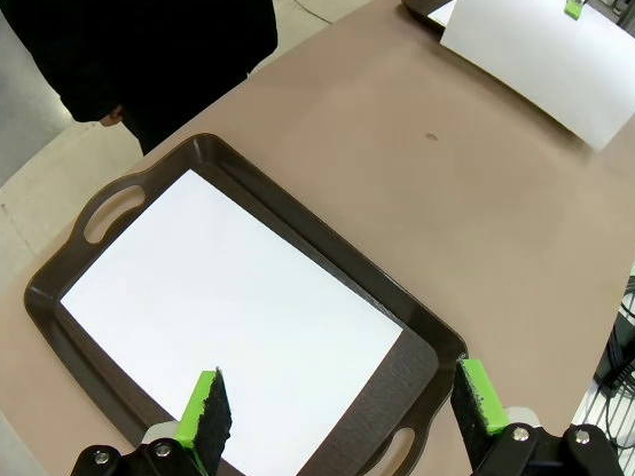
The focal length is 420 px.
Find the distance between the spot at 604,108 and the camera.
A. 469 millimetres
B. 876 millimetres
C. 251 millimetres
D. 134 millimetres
A. 469 millimetres

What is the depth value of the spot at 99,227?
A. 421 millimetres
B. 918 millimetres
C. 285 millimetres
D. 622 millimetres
A. 421 millimetres

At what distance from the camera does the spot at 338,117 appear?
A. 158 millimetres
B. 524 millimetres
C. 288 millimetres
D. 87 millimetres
B. 524 millimetres

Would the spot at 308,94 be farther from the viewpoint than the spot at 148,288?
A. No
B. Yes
B. Yes

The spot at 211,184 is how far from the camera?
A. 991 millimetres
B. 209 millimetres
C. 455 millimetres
C. 455 millimetres

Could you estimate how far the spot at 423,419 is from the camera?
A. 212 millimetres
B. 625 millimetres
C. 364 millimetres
C. 364 millimetres

